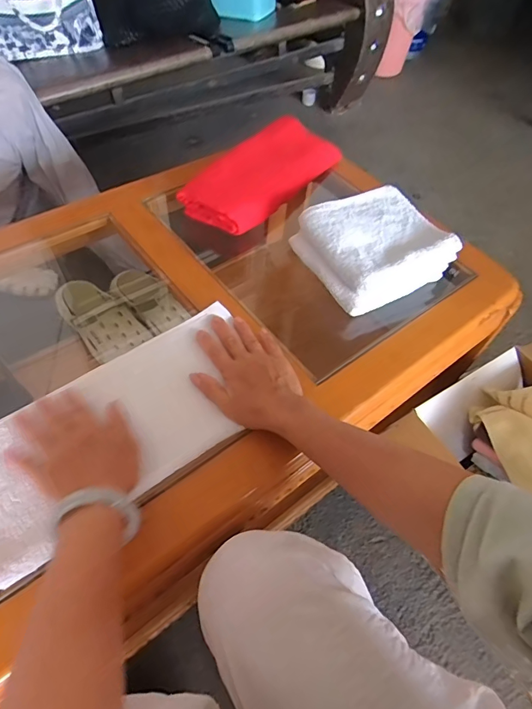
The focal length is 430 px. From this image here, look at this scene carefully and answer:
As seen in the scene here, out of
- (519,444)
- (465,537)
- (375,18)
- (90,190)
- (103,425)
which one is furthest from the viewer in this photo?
(375,18)

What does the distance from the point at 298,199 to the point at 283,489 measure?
2.548 feet

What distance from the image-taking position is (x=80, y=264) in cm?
132.7

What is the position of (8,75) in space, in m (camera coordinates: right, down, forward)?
(-0.506, -0.547, 0.862)

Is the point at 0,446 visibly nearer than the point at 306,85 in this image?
Yes

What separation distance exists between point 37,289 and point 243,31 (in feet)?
3.312

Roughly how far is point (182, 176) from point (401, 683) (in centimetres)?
73.2

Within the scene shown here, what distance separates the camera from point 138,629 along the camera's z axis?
2.034 ft

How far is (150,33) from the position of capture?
3.933 ft

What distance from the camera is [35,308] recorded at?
3.681ft

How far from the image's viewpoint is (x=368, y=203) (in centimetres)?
67.5

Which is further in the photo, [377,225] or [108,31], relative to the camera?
[108,31]

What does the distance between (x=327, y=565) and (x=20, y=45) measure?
138.0cm

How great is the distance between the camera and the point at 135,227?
69.2 centimetres

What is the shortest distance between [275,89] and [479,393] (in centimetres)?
132.9

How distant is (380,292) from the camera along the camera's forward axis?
593 mm

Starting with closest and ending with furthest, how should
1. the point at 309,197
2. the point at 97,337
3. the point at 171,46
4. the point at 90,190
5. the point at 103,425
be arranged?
the point at 103,425
the point at 97,337
the point at 309,197
the point at 90,190
the point at 171,46

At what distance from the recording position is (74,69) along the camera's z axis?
121.6 cm

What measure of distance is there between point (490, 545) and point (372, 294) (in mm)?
358

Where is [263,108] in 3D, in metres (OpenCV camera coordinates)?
(-0.009, -0.938, 1.674)

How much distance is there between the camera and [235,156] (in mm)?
725

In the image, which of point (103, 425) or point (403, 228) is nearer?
point (103, 425)

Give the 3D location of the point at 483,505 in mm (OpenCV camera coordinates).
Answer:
(163, 114, 321)
